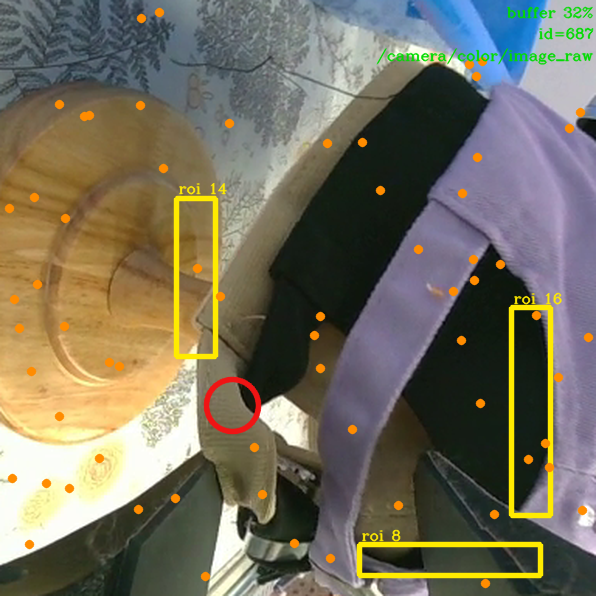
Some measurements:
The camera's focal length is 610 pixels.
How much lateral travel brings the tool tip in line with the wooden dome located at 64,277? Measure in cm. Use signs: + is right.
-9.6
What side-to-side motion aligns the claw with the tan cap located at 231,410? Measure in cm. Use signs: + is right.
-1.9
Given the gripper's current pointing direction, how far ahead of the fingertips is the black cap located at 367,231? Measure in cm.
4.3
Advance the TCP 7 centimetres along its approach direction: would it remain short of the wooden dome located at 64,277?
Yep.
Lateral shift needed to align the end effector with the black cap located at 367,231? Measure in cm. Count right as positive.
1.3
